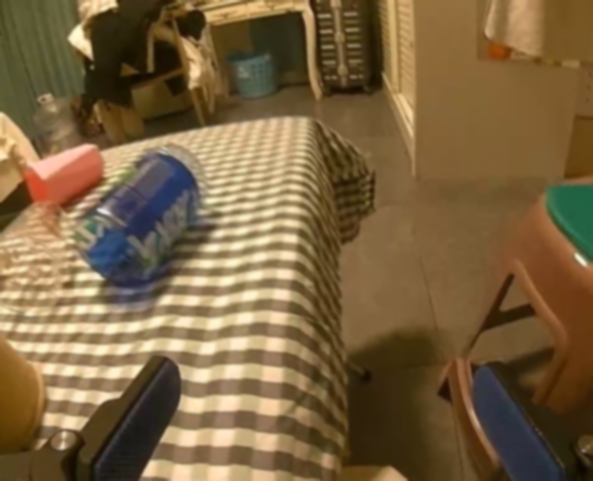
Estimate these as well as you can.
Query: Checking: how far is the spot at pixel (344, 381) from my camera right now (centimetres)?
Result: 23.9 cm
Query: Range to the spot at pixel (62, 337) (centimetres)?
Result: 23.4 cm
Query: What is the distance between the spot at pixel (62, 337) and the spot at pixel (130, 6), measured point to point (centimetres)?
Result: 165.2 cm
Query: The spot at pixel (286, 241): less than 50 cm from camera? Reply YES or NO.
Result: YES
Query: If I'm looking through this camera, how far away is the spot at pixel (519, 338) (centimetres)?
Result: 68.9 cm
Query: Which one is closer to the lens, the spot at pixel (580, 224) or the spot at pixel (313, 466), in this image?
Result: The spot at pixel (313, 466)
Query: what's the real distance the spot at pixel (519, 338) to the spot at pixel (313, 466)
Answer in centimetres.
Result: 70.7 cm
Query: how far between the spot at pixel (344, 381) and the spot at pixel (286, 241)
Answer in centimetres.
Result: 10.5 cm
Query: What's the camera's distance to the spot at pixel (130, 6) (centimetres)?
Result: 133.6 cm
